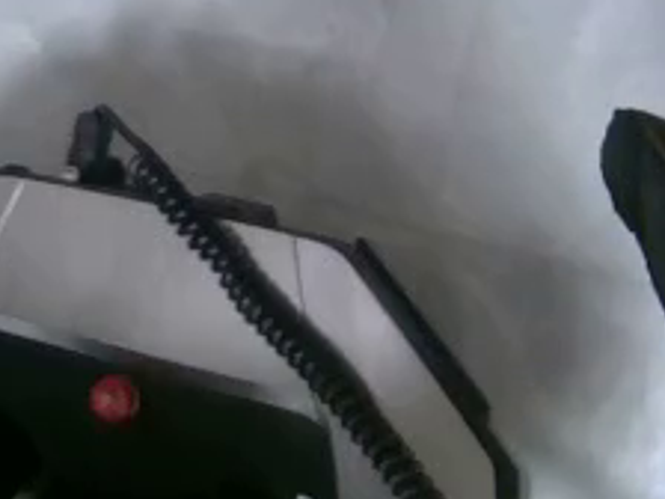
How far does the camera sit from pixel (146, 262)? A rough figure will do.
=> 57 centimetres
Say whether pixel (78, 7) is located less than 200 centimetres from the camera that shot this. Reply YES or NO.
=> YES
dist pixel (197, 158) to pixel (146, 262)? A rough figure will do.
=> 26 centimetres
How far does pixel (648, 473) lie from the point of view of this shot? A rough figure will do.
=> 76 centimetres
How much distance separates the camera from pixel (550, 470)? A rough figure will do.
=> 78 centimetres
